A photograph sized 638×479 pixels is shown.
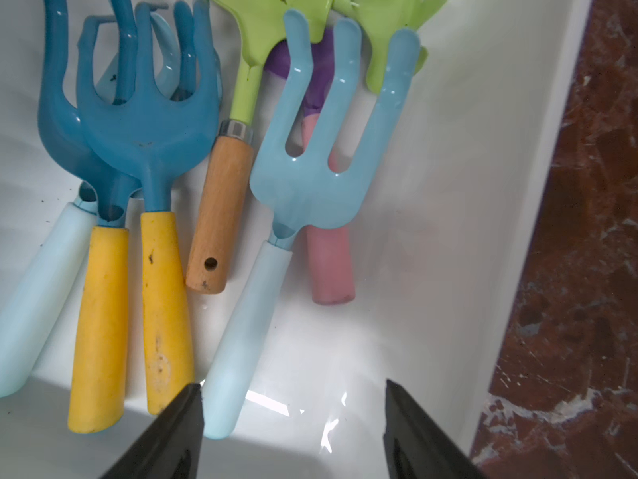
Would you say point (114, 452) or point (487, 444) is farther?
point (487, 444)

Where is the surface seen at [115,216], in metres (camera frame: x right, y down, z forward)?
(-0.110, -0.012, 0.134)

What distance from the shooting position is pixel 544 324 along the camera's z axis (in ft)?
0.668

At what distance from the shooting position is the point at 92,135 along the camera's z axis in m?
0.124

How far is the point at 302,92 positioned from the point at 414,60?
0.192ft

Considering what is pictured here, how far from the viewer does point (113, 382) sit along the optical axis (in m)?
0.132

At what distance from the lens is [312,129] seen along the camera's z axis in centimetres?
15.7

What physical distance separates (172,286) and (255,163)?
0.257ft

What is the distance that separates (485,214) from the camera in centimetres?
13.0

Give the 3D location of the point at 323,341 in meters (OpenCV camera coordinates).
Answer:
(0.002, 0.061, 0.173)

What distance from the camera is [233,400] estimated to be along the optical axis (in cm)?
14.2

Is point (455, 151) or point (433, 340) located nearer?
point (433, 340)

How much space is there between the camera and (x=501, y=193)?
0.414 ft

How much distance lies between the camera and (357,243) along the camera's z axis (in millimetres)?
178

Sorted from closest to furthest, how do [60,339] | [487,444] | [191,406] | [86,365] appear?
[191,406]
[86,365]
[60,339]
[487,444]

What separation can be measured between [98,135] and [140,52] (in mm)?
44

